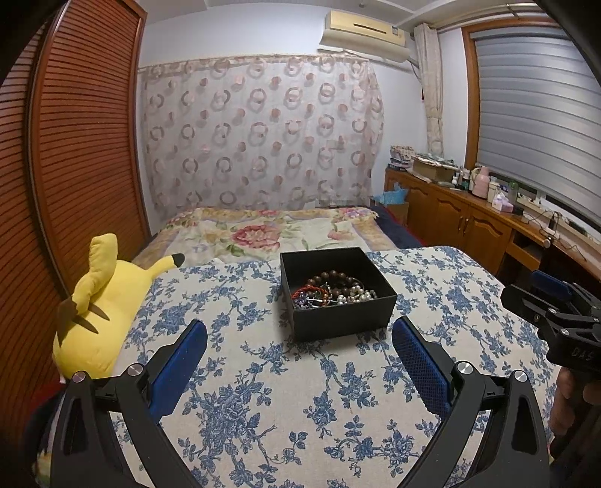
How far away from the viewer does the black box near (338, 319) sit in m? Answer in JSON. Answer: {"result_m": 0.25}
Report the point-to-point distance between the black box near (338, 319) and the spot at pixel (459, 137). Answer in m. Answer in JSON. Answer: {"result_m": 2.20}
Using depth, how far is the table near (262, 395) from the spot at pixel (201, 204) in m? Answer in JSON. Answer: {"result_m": 2.13}
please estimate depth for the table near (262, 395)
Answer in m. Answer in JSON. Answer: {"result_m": 0.20}
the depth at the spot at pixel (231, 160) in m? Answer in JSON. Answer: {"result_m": 1.90}
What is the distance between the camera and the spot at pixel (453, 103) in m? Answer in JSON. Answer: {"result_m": 1.43}
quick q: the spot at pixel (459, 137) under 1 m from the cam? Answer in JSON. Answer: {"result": false}
